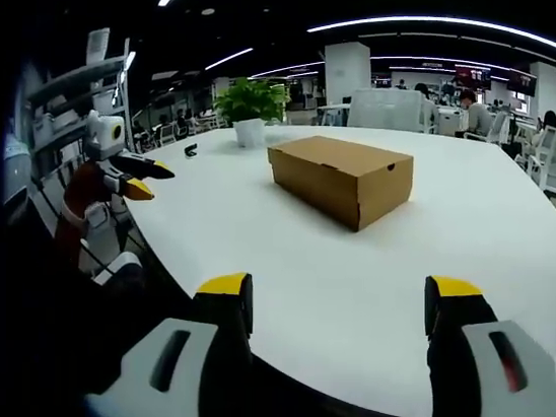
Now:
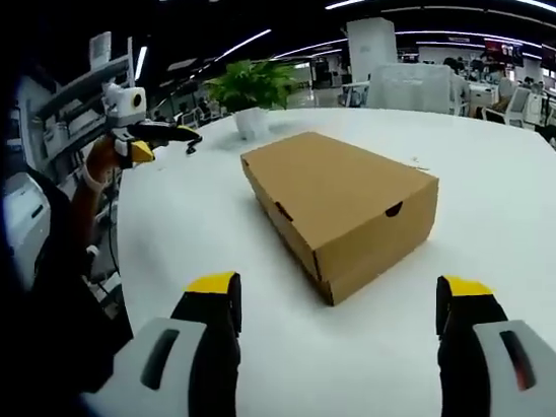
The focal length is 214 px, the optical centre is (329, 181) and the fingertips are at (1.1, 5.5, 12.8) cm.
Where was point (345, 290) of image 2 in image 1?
[366, 219]
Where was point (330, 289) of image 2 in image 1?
[359, 212]
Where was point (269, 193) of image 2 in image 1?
[311, 161]
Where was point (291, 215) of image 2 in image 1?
[333, 167]
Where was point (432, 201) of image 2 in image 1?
[410, 171]
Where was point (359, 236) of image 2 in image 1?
[376, 178]
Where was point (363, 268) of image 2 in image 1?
[375, 205]
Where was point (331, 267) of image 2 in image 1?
[363, 193]
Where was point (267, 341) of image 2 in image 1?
[303, 256]
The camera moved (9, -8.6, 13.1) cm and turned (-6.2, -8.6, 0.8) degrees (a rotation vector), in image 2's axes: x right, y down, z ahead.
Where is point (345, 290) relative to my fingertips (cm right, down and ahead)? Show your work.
Match in image 1: (366, 219)
Lens distortion: too large to triangulate
Estimated depth ≈ 19.2 cm
Right of the camera ≈ 1.6 cm
Down from the camera ≈ 10.8 cm
Offset = (right, down, depth) - fingertips = (1.6, 10.8, 19.2) - (1.1, 5.5, 12.8) = (0.5, 5.3, 6.4) cm
Is that point where the fingertips would close? no
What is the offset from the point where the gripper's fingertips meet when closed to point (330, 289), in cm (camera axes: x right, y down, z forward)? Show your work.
Match in image 1: (359, 212)
Lens distortion: too large to triangulate
Estimated depth ≈ 18.1 cm
Right of the camera ≈ 0.1 cm
Down from the camera ≈ 10.0 cm
Offset = (right, down, depth) - fingertips = (0.1, 10.0, 18.1) - (1.1, 5.5, 12.8) = (-1.0, 4.5, 5.3) cm
Is that point where the fingertips would close? no
